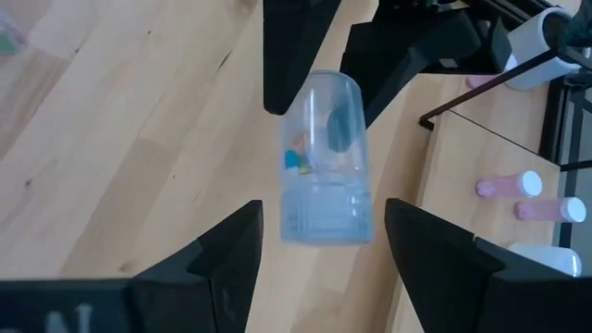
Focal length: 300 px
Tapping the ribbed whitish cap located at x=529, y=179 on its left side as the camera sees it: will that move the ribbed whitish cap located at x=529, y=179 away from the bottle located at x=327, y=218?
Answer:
yes
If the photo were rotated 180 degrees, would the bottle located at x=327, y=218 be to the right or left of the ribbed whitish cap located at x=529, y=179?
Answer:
right
